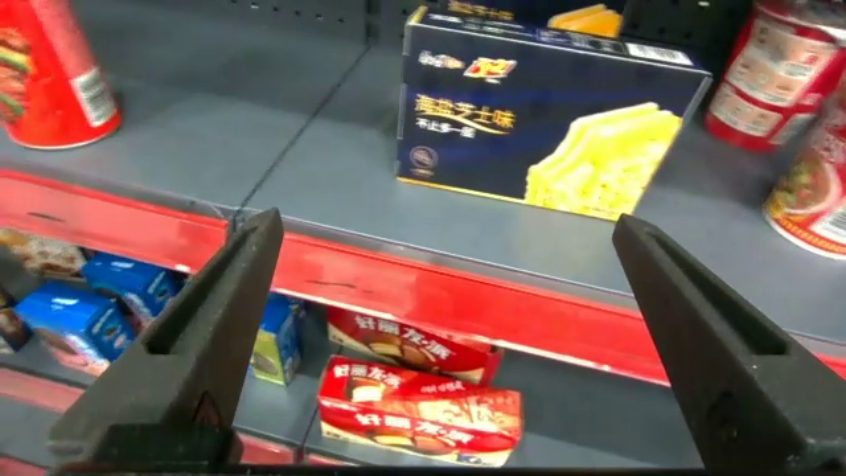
breadth of the navy cracker box at (545, 111)	11 centimeters
lens-to-navy cracker box at (545, 111) distance	27 centimeters
camera depth of the red can at (807, 204)	29 centimeters
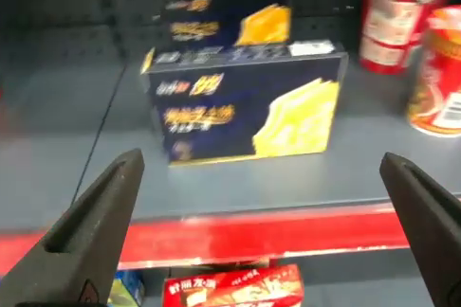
lens-to-navy cracker box at (242, 99) distance	28 centimeters
